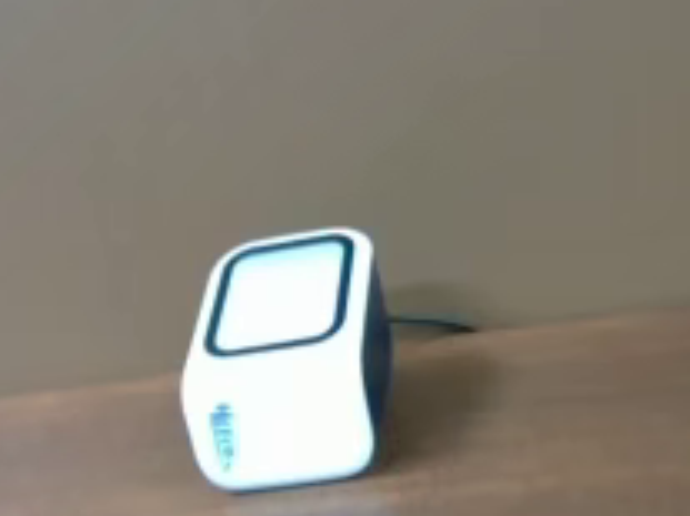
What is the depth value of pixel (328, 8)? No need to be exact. 58 centimetres.
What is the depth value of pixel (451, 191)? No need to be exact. 60 centimetres.
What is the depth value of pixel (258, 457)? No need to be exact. 51 centimetres.
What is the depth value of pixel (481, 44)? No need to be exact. 57 centimetres.
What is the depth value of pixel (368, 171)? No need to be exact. 61 centimetres.
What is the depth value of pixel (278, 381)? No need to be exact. 50 centimetres.
